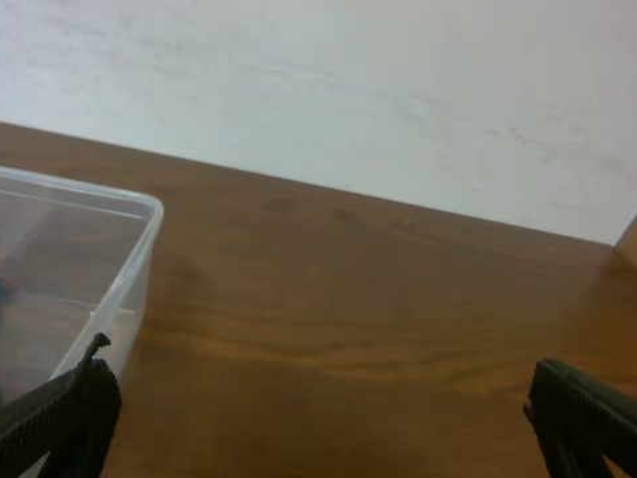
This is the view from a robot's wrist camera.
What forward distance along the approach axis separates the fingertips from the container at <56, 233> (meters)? approx. 0.200 m
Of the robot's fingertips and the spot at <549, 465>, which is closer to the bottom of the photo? the spot at <549, 465>
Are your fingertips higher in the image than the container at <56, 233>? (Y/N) N
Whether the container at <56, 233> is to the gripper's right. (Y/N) N
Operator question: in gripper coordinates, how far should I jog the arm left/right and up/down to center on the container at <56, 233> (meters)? left: 0.185 m and down: 0.050 m
